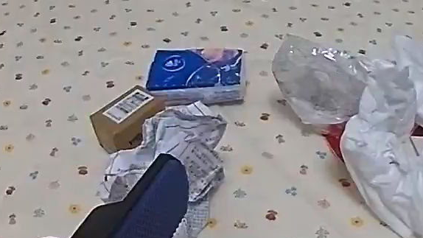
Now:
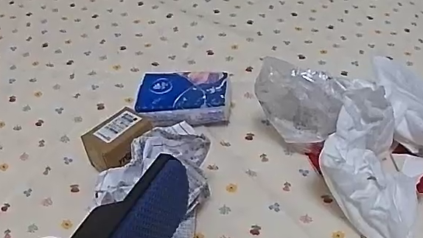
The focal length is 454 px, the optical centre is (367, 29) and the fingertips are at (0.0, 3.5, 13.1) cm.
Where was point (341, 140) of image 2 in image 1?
[364, 122]
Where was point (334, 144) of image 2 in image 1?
[356, 127]
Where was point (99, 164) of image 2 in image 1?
[109, 145]
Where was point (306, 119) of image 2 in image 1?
[326, 99]
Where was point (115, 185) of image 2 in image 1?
[126, 168]
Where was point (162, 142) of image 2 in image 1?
[176, 123]
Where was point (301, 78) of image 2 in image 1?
[323, 57]
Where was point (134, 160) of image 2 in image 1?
[146, 142]
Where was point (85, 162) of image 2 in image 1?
[94, 143]
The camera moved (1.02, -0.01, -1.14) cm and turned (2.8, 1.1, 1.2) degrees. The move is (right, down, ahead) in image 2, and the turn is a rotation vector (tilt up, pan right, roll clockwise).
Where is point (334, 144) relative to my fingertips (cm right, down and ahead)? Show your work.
Match in image 1: (356, 127)
Lens distortion: too large to triangulate
Depth ≈ 26.5 cm
Right of the camera ≈ -2.0 cm
Down from the camera ≈ 6.9 cm
From the fingertips = (right, down, depth) − fingertips = (-2.0, 6.9, 26.5) − (0.0, 3.5, 13.1) = (-2.0, 3.4, 13.4) cm
Would closing now pinch that exact spot? no
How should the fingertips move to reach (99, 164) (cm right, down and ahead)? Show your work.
Match in image 1: (109, 145)
Lens distortion: too large to triangulate
Depth ≈ 26.1 cm
Right of the camera ≈ -18.3 cm
Down from the camera ≈ 9.2 cm
From the fingertips = (right, down, depth) − fingertips = (-18.3, 9.2, 26.1) − (0.0, 3.5, 13.1) = (-18.3, 5.7, 13.0) cm
Would closing now pinch that exact spot? no
